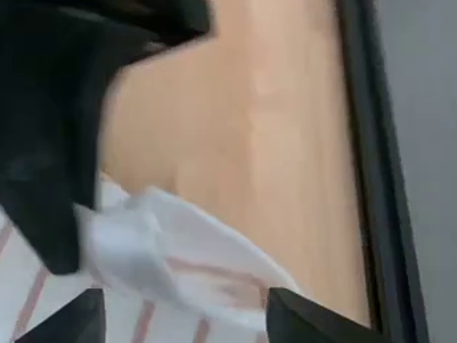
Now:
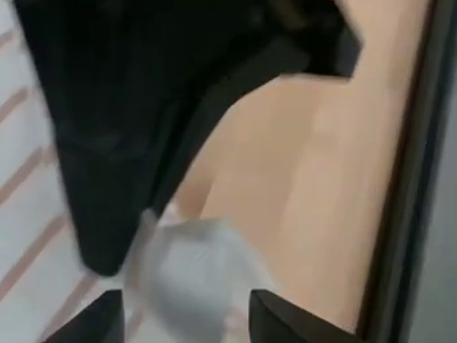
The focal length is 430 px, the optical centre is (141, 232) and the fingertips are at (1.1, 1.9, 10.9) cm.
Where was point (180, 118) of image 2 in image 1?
[66, 121]
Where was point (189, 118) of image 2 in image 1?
[74, 119]
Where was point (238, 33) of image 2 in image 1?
[76, 34]
